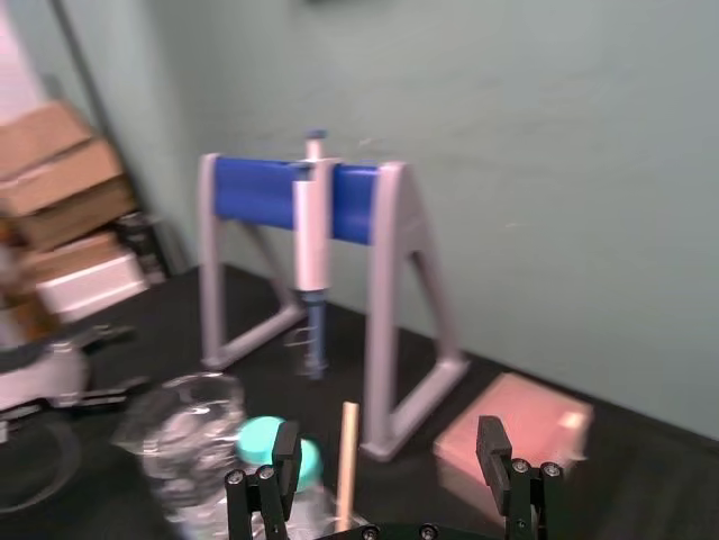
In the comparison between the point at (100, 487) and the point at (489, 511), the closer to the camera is the point at (489, 511).
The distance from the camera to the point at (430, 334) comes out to 0.991 metres.
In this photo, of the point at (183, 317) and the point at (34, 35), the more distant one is the point at (34, 35).
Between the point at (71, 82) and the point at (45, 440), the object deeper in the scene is the point at (71, 82).
